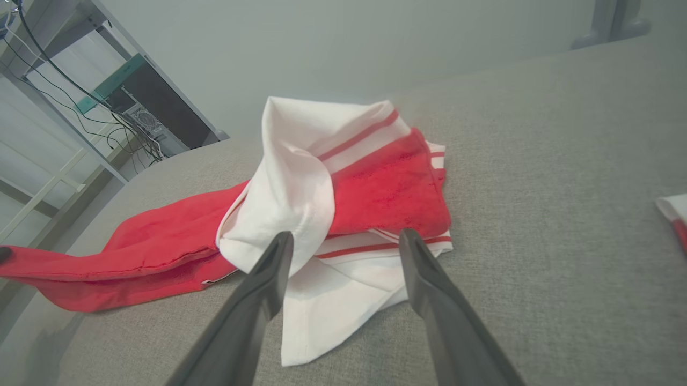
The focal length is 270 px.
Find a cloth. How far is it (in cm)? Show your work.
Pixel: (344, 185)
Opposite edges: (276, 98), (390, 305)
Size in the image = √((390 - 276)² + (305 - 98)²) = 236 px
Physical size ≈ 12.5 cm
Distance from the camera = focal length · physical size / size in the image = 270 · 12.5 / 236 = 14.3 cm
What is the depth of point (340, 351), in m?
0.144
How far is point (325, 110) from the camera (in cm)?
12.6
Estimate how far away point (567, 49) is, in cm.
44.4
